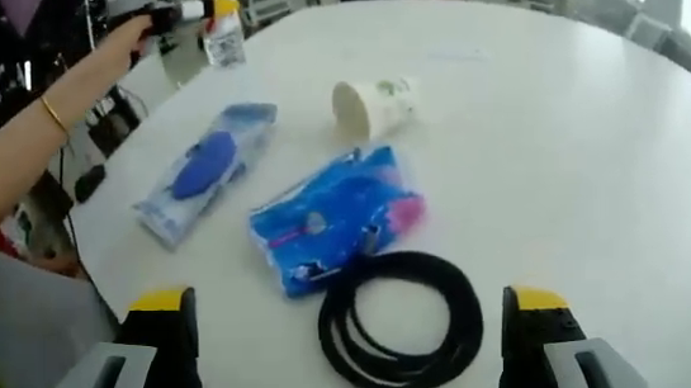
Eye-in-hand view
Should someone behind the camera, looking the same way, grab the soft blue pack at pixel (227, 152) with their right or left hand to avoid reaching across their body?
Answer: Left
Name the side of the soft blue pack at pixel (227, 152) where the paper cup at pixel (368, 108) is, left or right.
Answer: Right
